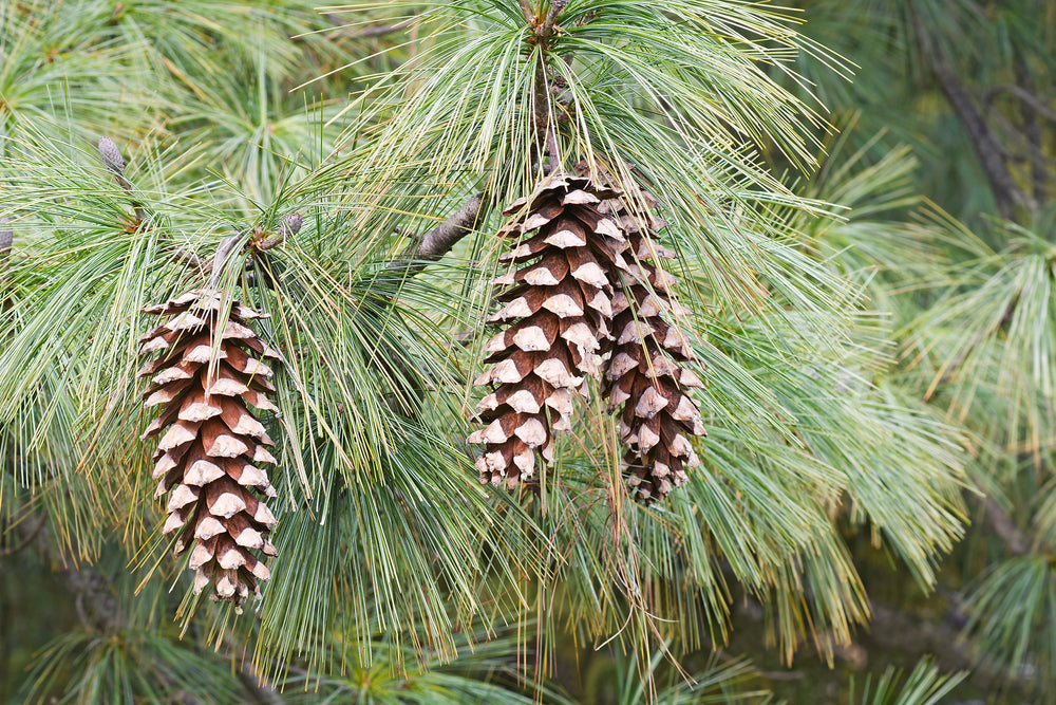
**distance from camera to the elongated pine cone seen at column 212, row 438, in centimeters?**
50.1 centimeters

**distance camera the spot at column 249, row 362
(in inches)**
20.1 inches

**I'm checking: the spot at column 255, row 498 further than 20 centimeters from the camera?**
Yes

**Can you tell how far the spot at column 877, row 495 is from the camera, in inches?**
28.4 inches

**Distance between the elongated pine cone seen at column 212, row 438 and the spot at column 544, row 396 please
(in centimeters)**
15.3 centimeters

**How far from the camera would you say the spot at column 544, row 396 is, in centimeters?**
49.6 centimeters

